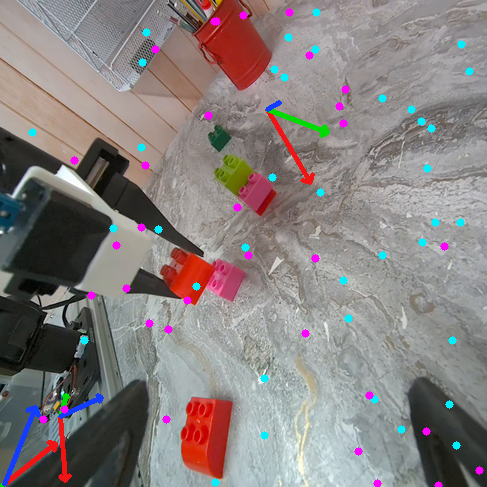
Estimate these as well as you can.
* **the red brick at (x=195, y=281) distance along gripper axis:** 4 inches
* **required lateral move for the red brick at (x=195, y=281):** left
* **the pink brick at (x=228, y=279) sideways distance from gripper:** left: 2 inches
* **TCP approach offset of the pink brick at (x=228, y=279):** 7 inches
